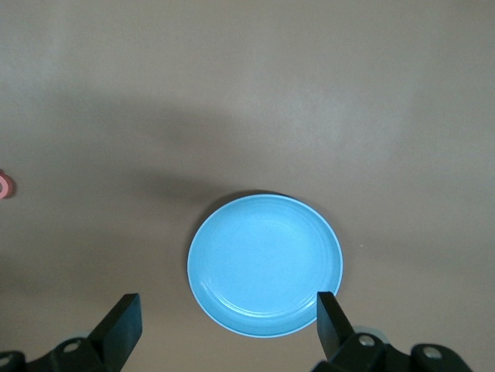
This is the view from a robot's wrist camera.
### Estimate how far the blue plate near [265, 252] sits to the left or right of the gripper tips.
3.5 cm right

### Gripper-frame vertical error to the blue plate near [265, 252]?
5.3 cm down

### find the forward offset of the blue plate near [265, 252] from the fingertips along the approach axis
22.9 cm

